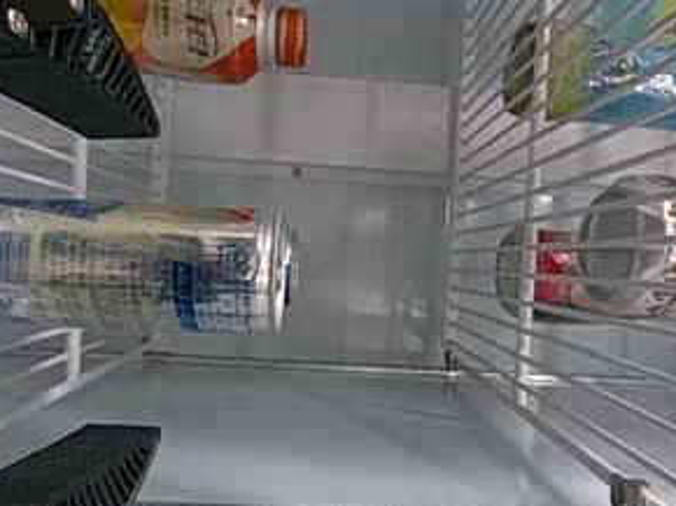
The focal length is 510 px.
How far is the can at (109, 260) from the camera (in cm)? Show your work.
Physical span ~ 4.9 cm
Opposite edges: (106, 328), (112, 204)
Apparent span = sqrt((112 - 106)**2 + (328 - 204)**2) = 124 px
Distance = focal length * physical span / apparent span = 510 * 4.9 / 124 = 20.2 cm
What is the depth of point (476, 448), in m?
0.28
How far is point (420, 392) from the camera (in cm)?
39.7
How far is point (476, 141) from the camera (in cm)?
47.6
